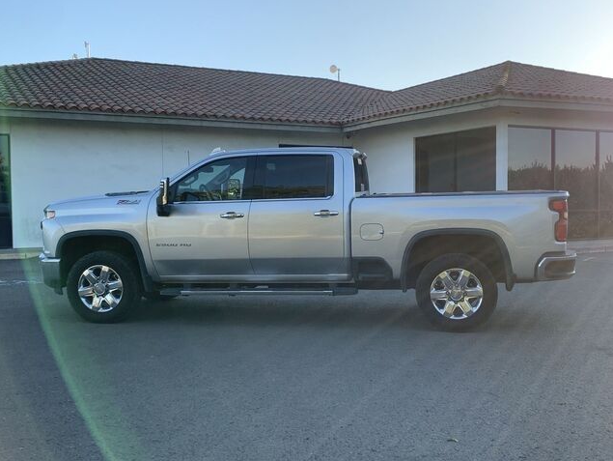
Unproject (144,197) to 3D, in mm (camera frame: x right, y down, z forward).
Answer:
(-1999, -404, 7142)

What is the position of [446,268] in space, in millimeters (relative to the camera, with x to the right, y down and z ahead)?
(1575, 424, 6519)

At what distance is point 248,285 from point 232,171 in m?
1.42

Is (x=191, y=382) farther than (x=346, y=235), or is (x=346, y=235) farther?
(x=346, y=235)

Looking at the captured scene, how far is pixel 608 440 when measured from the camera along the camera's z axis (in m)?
3.70

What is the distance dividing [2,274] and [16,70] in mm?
8144

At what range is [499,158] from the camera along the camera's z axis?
14.3 m

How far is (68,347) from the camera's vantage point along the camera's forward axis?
19.9 ft

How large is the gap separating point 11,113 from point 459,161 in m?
11.2

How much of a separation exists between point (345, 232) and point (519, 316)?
2645 mm

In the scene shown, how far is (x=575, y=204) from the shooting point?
15.4 metres

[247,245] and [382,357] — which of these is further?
[247,245]

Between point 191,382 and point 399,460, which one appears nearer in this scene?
point 399,460

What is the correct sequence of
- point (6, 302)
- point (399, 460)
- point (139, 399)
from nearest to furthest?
1. point (399, 460)
2. point (139, 399)
3. point (6, 302)

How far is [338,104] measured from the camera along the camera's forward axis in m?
18.9

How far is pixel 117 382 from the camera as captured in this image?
4936 mm

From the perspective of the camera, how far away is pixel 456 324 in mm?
6507

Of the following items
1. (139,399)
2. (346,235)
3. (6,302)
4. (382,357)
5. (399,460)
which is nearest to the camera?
(399,460)

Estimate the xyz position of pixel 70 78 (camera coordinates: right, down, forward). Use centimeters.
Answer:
(-656, -422, 1614)

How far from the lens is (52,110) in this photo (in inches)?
528

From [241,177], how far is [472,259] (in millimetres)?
2894

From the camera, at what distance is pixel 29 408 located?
14.2 feet

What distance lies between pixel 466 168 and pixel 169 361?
1201 centimetres
